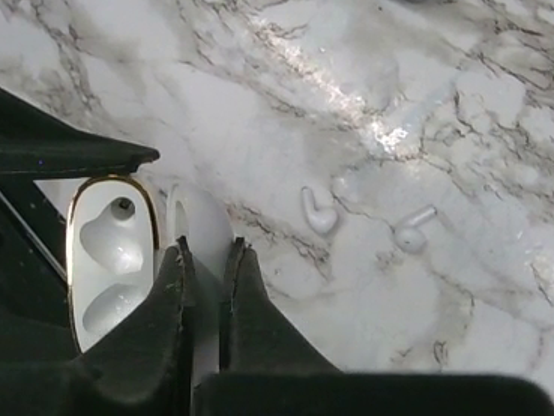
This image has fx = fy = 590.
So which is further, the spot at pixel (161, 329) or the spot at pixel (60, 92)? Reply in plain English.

In terms of distance to the camera, between the spot at pixel (161, 329) and the spot at pixel (60, 92) the larger belongs to the spot at pixel (60, 92).

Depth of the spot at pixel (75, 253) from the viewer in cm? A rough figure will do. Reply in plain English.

Measured from the camera, the spot at pixel (75, 253) is 15 centimeters away.

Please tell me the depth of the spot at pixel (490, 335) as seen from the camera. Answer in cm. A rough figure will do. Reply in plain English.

The camera's distance to the spot at pixel (490, 335) comes out to 36 centimeters.

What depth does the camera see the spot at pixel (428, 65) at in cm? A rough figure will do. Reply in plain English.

The distance between the lens and the spot at pixel (428, 65) is 37 centimeters.

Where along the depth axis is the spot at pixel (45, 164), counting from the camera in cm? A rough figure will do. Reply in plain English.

From where the picture was taken, the spot at pixel (45, 164) is about 14 centimeters away.

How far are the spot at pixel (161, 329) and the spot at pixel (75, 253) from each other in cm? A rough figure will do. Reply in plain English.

The distance from the spot at pixel (161, 329) to the spot at pixel (75, 253) is 7 centimeters.

